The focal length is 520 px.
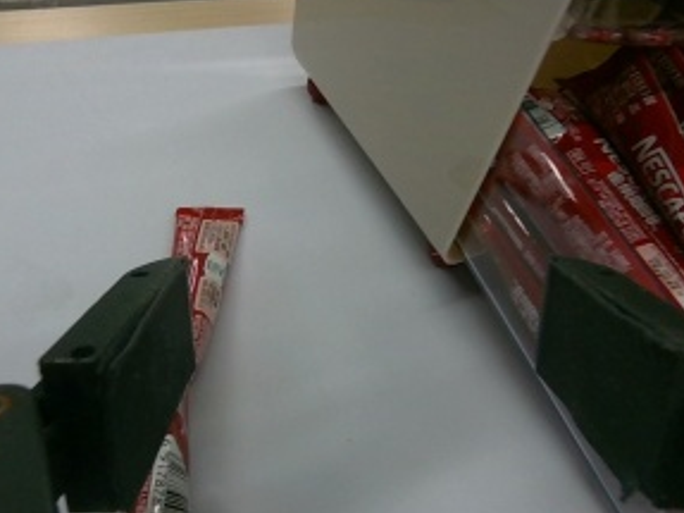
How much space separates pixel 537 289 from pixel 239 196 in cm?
12.7

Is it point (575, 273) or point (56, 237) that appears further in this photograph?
point (56, 237)

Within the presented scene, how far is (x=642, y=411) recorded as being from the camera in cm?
7.5

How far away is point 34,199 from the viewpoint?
20.4 cm

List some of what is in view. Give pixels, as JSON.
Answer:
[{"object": "loose red sachet", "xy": [201, 277]}]

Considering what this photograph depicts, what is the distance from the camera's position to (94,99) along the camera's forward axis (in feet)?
0.836

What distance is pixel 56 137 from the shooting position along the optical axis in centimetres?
23.1

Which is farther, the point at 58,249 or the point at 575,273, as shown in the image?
the point at 58,249

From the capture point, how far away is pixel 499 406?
17.6cm

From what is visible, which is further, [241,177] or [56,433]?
[241,177]

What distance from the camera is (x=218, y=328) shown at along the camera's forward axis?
178 millimetres

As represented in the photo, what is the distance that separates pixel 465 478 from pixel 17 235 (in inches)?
7.09

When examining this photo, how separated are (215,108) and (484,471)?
0.207 metres

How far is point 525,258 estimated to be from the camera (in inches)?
6.33

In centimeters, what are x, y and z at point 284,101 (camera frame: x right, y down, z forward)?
(-3.1, -8.4, 27.9)

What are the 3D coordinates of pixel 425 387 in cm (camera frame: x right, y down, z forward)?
(2.8, 4.4, 17.6)

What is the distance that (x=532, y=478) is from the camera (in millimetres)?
162

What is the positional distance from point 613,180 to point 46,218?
21.1 cm
